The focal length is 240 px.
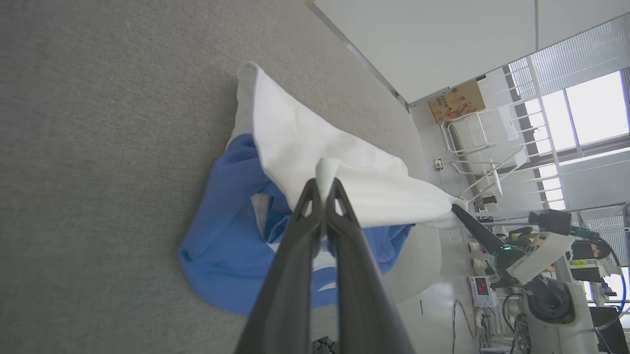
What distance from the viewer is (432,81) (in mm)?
1508

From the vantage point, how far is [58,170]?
0.122 metres

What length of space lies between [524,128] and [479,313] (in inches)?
87.24

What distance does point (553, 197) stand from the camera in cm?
287.9

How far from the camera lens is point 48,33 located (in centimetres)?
12.8

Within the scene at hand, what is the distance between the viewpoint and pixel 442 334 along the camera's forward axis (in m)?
1.446

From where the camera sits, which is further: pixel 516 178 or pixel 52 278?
pixel 516 178

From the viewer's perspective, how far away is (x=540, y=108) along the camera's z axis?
2.704 m

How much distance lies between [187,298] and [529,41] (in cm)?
180.1

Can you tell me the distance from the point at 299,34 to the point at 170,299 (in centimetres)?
32.7

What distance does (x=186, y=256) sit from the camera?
158mm

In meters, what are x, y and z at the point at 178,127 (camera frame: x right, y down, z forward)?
(-0.095, -0.029, 0.174)

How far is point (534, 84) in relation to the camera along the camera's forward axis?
8.705 feet

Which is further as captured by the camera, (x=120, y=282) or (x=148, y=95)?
(x=148, y=95)

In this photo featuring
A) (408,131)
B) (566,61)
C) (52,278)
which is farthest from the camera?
(566,61)

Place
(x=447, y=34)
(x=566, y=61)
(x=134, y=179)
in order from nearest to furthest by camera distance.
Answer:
(x=134, y=179), (x=447, y=34), (x=566, y=61)

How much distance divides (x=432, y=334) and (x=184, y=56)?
1.732 m

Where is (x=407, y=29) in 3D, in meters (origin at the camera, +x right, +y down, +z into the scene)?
(0.459, -0.669, 1.150)

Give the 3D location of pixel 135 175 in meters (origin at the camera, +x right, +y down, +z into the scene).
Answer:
(-0.108, 0.004, 0.148)

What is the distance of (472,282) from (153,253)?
268.3cm

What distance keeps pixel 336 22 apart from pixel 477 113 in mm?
2547

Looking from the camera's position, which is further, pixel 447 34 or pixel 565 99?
pixel 565 99

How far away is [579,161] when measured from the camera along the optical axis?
2.677 metres
